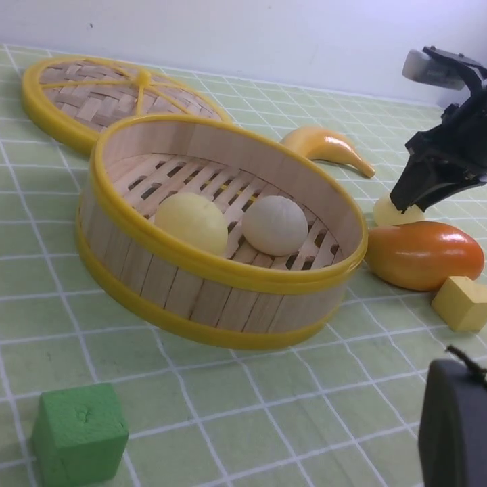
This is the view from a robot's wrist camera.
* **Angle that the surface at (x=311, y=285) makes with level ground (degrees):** 84 deg
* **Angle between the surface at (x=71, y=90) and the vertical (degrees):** 75 deg
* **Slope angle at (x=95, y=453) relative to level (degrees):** 85 deg
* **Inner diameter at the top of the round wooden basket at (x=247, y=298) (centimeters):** 21 cm
